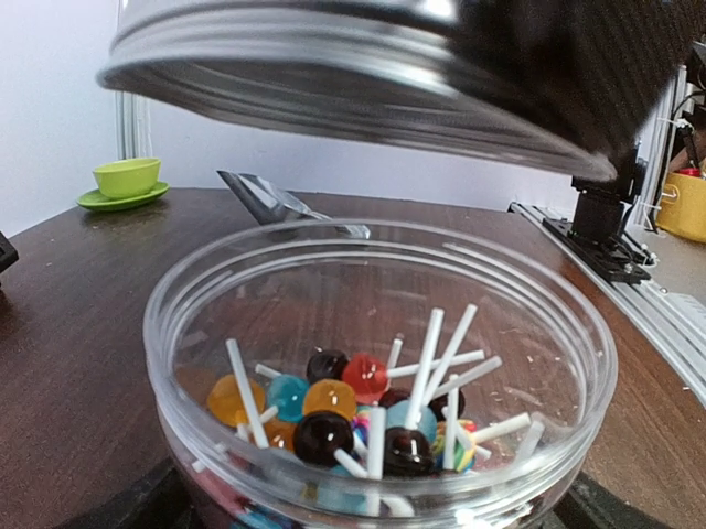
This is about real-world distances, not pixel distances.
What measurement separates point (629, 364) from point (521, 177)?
1.512ft

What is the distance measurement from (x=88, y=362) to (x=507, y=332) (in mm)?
265

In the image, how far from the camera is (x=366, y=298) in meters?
0.269

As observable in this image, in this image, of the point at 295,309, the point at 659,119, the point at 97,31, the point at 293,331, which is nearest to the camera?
the point at 293,331

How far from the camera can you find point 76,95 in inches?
17.32

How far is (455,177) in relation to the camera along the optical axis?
1.982ft

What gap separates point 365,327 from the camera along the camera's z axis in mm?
233

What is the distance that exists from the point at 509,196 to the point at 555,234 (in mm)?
174

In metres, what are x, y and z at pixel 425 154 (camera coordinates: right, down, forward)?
(0.105, -0.202, 0.594)

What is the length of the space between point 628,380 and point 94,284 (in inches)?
15.69

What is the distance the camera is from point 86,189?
1.685 feet

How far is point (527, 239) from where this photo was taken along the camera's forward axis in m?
0.434

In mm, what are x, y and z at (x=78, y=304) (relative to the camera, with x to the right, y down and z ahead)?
(-212, 22, 222)

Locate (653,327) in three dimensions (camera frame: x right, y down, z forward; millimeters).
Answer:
(246, 44, 246)

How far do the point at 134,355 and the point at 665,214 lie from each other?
33.04 inches

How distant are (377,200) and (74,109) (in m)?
0.533

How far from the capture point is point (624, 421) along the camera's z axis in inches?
6.15

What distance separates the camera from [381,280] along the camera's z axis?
297 millimetres

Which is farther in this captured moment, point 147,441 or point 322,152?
point 322,152

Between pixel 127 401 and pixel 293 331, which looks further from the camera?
pixel 293 331

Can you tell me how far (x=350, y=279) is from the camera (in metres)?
0.296

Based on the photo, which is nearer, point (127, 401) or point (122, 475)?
point (122, 475)

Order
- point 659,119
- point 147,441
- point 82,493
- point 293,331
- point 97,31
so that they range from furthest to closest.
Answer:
point 659,119
point 97,31
point 293,331
point 147,441
point 82,493
